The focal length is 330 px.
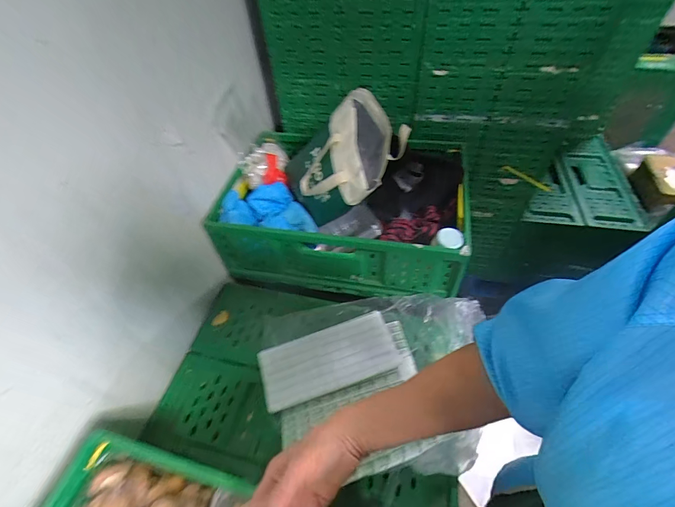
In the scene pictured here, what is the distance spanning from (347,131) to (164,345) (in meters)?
0.585

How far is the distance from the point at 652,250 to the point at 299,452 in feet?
1.101

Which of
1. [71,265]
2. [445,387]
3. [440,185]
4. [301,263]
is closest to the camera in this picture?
[445,387]

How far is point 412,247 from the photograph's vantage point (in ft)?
2.212

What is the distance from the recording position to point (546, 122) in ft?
2.971

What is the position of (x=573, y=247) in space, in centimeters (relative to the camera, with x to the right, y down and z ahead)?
(84.4, -2.2, 119.0)

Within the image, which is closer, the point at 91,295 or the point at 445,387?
the point at 445,387

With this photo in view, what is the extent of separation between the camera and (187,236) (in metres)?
0.726

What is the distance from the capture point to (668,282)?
0.192 meters

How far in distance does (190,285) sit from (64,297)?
0.301 metres

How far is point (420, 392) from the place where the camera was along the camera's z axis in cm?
35.6

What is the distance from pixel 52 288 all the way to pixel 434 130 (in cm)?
91.4

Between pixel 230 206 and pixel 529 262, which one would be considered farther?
pixel 529 262

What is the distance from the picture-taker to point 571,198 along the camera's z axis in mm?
1205

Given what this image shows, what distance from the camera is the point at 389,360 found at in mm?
692

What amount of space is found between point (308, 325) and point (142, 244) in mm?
382

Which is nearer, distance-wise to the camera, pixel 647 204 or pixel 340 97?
pixel 340 97

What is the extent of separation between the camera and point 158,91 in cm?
68.1

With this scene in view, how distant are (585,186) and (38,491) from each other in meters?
1.664

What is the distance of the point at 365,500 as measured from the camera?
1.839ft

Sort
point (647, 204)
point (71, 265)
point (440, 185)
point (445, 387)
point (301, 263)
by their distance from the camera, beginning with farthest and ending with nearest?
point (647, 204) → point (440, 185) → point (301, 263) → point (71, 265) → point (445, 387)

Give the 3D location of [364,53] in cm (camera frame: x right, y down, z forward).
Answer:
(7.0, -52.4, 86.9)

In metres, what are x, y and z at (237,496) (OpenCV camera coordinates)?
(-0.125, 0.301, 0.413)
